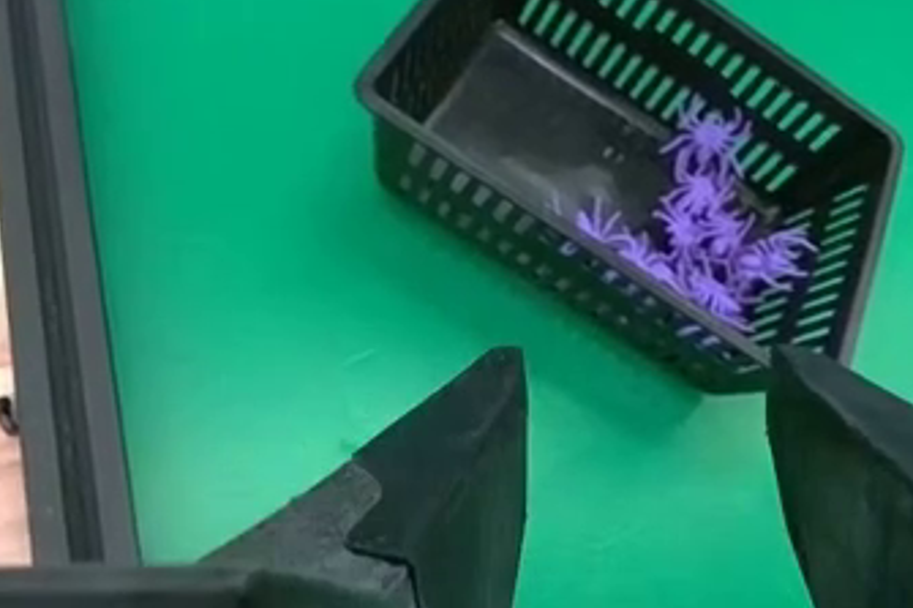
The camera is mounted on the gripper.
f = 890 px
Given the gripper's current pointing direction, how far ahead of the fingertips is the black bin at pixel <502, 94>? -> roughly 204mm
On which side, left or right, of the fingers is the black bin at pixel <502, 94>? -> left
